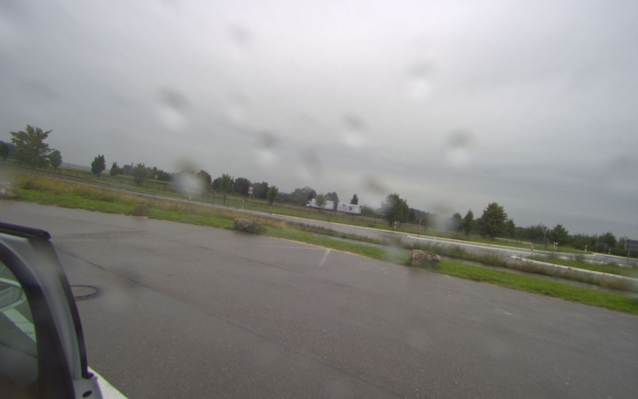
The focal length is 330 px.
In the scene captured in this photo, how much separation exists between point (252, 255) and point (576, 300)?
7.73 meters

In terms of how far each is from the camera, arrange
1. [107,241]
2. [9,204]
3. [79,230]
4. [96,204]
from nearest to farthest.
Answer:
[107,241], [79,230], [9,204], [96,204]

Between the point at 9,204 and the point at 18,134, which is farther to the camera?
the point at 18,134

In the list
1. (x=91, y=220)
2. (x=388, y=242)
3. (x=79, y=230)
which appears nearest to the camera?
(x=79, y=230)

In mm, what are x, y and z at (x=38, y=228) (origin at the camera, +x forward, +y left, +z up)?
(8295, 7143, -485)

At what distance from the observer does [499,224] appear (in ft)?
160

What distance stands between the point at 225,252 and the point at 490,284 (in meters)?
6.81

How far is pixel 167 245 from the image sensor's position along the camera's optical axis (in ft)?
26.8

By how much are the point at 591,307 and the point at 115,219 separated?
1402 cm

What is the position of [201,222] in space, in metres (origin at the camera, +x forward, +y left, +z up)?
(13.60, 4.91, -0.55)

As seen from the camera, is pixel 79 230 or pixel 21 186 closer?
pixel 79 230

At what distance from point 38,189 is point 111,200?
306 cm

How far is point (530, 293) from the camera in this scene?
769 centimetres

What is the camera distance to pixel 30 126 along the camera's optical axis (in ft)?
167

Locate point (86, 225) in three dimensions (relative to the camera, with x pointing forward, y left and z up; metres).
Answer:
(9.59, 6.83, -0.48)

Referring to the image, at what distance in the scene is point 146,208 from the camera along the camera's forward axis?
1347 cm

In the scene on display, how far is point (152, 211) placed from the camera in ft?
49.0

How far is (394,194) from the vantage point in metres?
45.4

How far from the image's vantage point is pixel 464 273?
370 inches

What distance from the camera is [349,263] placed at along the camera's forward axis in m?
8.72

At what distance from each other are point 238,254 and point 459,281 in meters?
5.53

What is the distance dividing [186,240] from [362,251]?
5.63 m

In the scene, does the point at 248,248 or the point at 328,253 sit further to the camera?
the point at 328,253
